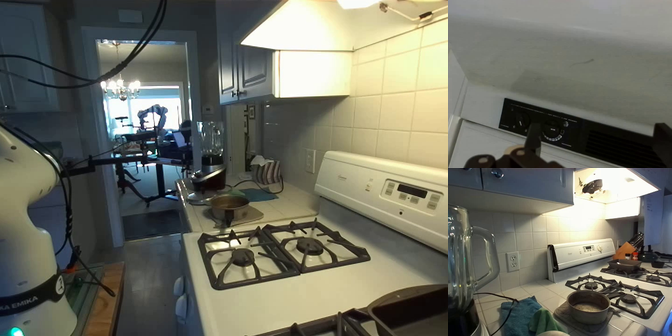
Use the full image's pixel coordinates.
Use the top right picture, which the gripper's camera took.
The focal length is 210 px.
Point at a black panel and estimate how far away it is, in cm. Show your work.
Position in the image: (579, 128)
Endpoints: (584, 155), (594, 121)
Span in the image = √((594 - 584)² + (155 - 121)²) = 35 px
True span ≈ 5.0 cm
Distance from the camera = focal length · true span / span in the image = 210 · 5.0 / 35 = 30.0 cm
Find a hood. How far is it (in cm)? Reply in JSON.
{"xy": [589, 62], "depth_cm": 20.0}
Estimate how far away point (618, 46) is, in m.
0.170
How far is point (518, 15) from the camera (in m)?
0.191
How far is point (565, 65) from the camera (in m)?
0.217
